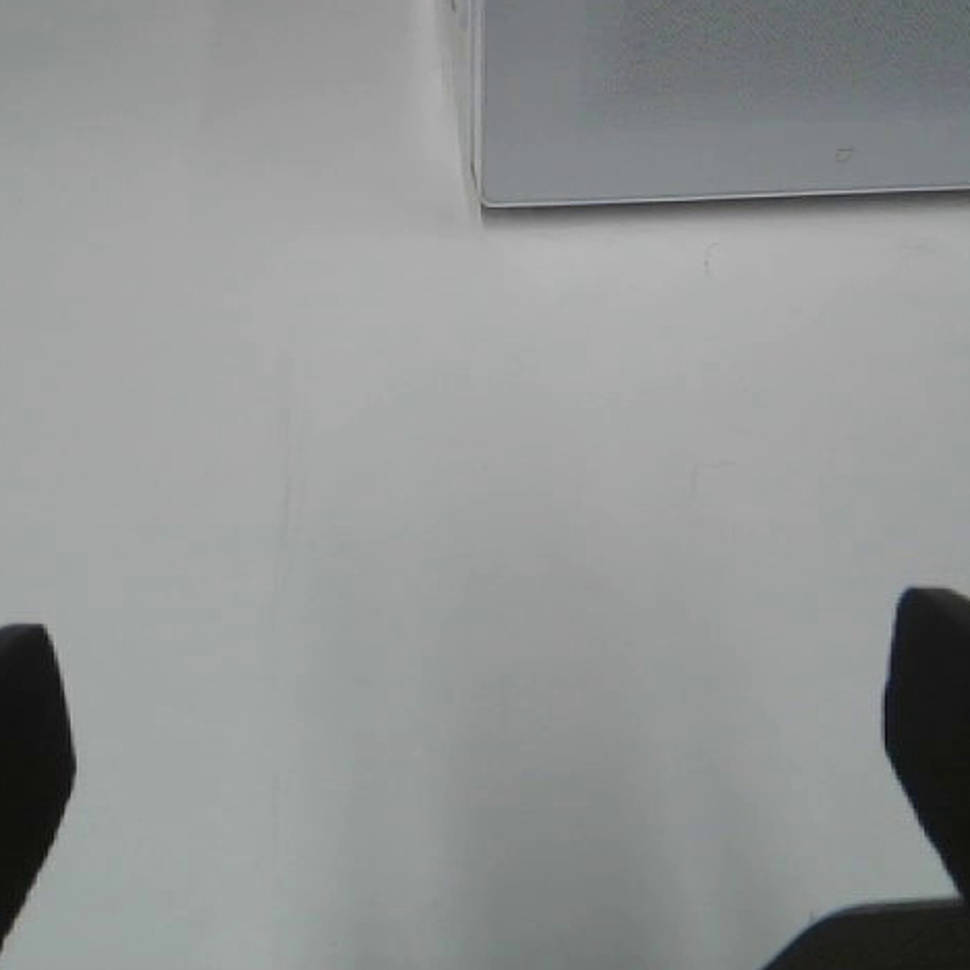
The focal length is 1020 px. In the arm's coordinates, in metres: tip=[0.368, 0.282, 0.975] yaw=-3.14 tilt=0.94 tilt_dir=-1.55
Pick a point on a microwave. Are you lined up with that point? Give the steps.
Microwave: at (799, 83)
Going straight down, the gripper lands at: (477, 949)
Error right in the image ≈ 0.139 m
Error up in the image ≈ 0.338 m
Image right, in the arm's axes = (cos(yaw), sin(yaw)) = (cos(-3.14), sin(-3.14)) = (-1.000, -0.002)
Image up, in the arm's axes = (-sin(yaw), cos(yaw)) = (0.002, -1.000)
Move = error right × image right + error up × image up = 0.139 × (-1.000, -0.002) + 0.338 × (0.002, -1.000) = (-0.138, -0.338) m
Goal = tip + move = (0.368, 0.282) + (-0.138, -0.338) = (0.230, -0.056) m
Distance to move = √((-0.138)² + (-0.338)²) = 0.365 m
Lined up (within 0.02 m)? 0.365 ≥ 0.02, so no
